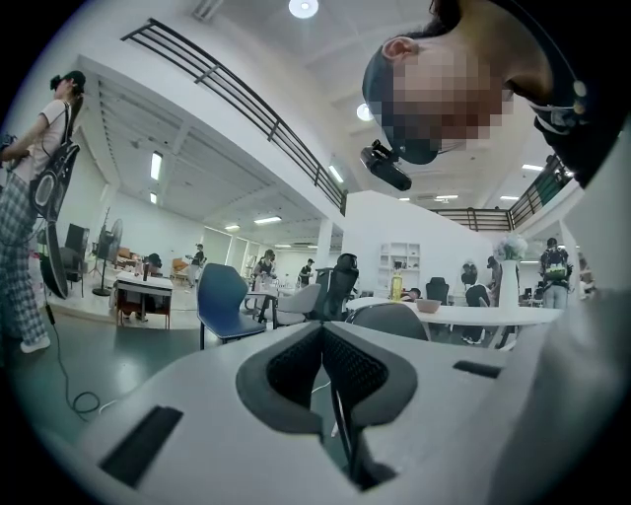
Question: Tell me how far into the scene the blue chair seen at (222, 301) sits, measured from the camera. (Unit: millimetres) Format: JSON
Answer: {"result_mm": 1008}

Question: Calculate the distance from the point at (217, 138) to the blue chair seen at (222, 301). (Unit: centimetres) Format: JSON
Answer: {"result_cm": 198.4}

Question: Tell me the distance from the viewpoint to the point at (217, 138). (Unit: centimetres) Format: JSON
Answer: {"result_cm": 144.6}

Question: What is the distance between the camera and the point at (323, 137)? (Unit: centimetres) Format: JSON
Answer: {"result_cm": 371.4}

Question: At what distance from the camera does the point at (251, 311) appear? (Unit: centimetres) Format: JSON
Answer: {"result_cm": 216.0}

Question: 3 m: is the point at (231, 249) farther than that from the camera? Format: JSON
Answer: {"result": true}

